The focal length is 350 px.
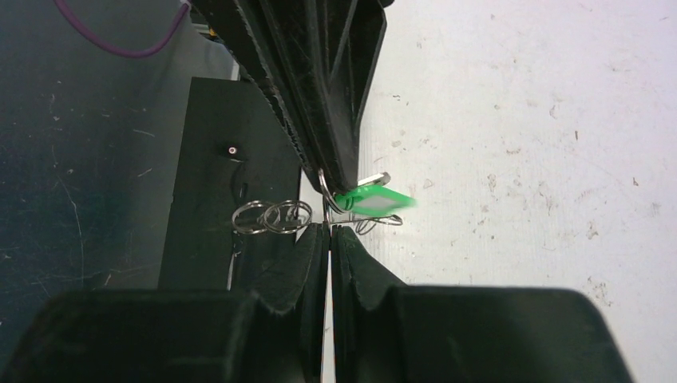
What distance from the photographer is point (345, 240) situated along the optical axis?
4.73 inches

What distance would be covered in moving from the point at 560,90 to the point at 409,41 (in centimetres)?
21.0

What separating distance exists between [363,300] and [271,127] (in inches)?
13.62

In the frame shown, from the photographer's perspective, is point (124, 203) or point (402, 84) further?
point (402, 84)

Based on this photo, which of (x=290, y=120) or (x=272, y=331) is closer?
(x=272, y=331)

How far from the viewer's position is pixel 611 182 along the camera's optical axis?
0.428m

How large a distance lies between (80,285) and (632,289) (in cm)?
59.9

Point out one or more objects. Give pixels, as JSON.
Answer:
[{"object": "green key", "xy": [370, 202]}]

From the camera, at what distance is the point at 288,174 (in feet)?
1.257

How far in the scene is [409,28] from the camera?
0.449m

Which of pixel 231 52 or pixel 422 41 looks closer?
pixel 231 52

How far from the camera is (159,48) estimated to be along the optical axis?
396mm

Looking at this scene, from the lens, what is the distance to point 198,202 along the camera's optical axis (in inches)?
14.38

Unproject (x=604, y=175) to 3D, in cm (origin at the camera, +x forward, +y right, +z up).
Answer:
(42.9, 33.6, 1.9)

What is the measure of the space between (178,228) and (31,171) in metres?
0.166

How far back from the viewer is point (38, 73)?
1.255 ft

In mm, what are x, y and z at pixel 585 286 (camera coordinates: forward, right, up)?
(391, 285, -109)

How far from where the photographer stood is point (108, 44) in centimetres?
39.8
